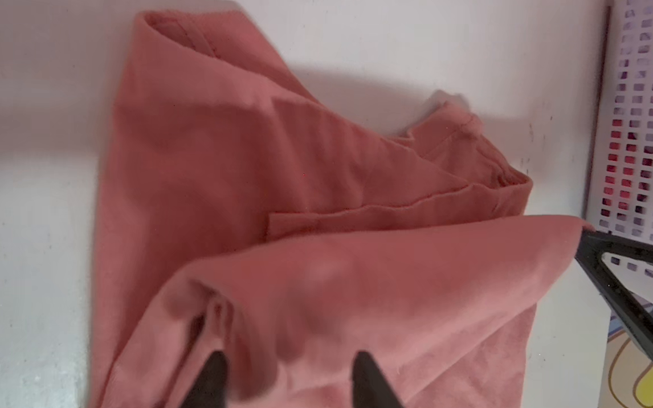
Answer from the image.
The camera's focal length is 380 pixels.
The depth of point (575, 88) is 37 centimeters.
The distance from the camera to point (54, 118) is 11 centimeters.
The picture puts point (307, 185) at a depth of 17 centimeters.
